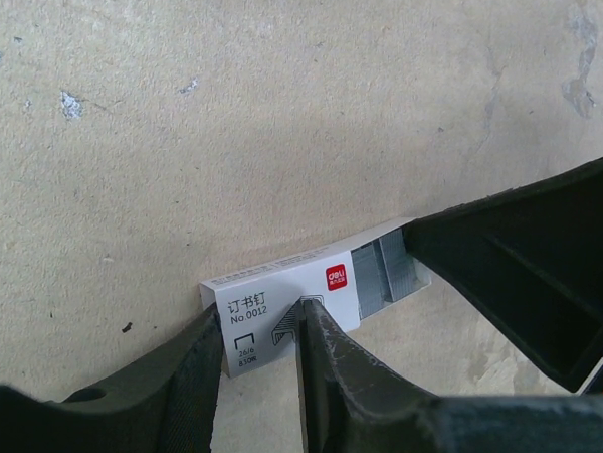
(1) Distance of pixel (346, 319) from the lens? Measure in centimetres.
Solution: Approx. 15.8 cm
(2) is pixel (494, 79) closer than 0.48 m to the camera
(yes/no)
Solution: Yes
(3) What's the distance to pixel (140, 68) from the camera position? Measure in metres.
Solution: Approx. 0.133 m
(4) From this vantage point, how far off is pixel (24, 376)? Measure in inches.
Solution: Approx. 4.7 in
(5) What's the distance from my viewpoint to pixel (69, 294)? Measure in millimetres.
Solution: Approx. 125 mm
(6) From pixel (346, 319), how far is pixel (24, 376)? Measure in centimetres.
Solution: Approx. 10.4 cm
